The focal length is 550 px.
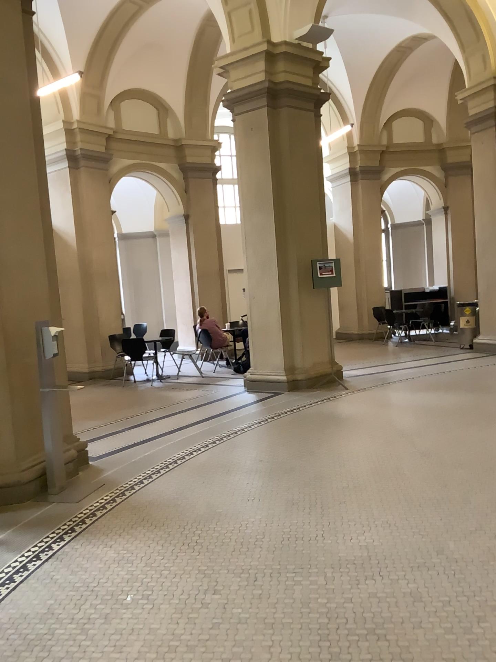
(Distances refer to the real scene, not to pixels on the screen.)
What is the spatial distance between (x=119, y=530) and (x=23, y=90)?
345 centimetres

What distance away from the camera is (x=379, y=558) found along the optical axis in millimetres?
2887

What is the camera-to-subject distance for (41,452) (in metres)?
4.28

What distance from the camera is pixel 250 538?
128 inches

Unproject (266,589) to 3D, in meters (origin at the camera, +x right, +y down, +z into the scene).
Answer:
(0.08, 1.27, 2.68)

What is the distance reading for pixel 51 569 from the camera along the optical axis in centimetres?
305

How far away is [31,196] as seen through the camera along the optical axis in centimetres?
439

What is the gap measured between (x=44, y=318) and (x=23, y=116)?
1.60 meters

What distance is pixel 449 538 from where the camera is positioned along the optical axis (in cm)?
305

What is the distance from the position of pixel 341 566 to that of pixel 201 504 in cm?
126

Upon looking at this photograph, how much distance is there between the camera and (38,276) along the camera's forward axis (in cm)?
445

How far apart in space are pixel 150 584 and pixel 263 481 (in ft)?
4.95

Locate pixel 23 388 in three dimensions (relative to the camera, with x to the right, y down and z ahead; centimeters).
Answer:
(-175, 46, 427)

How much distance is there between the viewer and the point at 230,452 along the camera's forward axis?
16.2 ft

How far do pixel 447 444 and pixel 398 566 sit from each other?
209 centimetres

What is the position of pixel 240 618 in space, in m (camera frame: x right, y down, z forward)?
(-0.04, 1.30, 2.47)

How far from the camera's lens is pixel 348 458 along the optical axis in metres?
4.52
